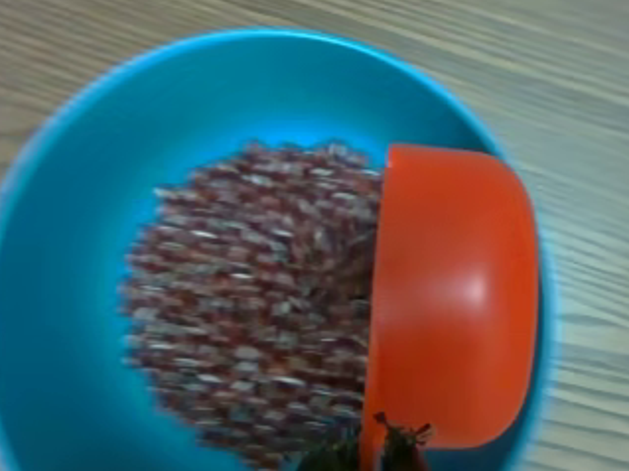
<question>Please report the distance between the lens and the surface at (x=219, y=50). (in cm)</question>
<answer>19.6 centimetres.</answer>
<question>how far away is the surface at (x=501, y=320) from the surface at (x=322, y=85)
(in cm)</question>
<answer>12.4 centimetres.</answer>
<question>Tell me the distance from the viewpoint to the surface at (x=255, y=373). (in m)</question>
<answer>0.228 metres.</answer>
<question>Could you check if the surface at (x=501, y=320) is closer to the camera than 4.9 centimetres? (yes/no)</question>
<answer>No.</answer>
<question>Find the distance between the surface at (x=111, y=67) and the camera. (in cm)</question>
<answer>30.9 centimetres.</answer>
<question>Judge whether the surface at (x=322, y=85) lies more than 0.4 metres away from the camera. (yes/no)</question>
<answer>No.</answer>
